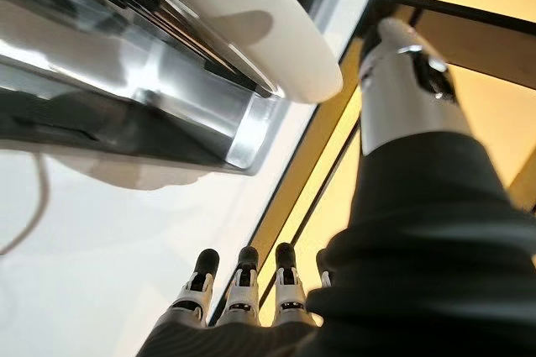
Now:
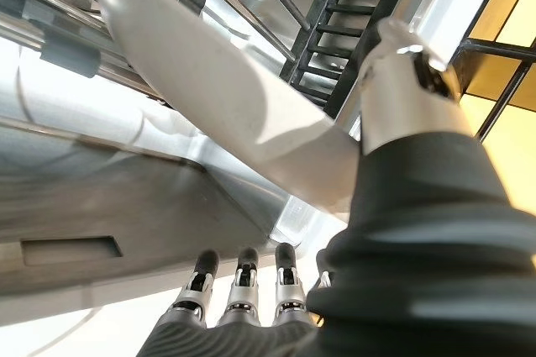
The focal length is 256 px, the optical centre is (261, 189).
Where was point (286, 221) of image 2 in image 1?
[240, 146]
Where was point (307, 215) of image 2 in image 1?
[257, 139]
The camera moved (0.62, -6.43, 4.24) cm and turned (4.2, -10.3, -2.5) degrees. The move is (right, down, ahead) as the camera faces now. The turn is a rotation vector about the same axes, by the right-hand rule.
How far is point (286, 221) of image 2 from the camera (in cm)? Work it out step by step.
Match in image 1: (240, 146)
Lens distortion: small
With the camera's turn undone = (240, 146) rotated by (-4.2, 10.3, 2.5) degrees = (288, 165)
Shift in y = 165 - 221 = -56 px
Pixels from centre = 165 - 189 = -24 px
Depth = (focal length * move down - pixels from centre * move ahead) / shift = (256 * (-6.43) - (-24) * 4.24) / (-56) = (-1646.08 - (-101.76)) / (-56) = -1544.32 / (-56) = 27.6 cm
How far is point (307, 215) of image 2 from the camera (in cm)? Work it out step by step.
Match in image 1: (257, 139)
Lens distortion: small
With the camera's turn undone = (257, 139) rotated by (-4.2, 10.3, 2.5) degrees = (305, 159)
Shift in y = 159 - 215 = -56 px
Pixels from centre = 159 - 189 = -30 px
Depth = (focal length * move down - pixels from centre * move ahead) / shift = (256 * (-6.43) - (-30) * 4.24) / (-56) = (-1646.08 - (-127.2)) / (-56) = -1518.88 / (-56) = 27.1 cm
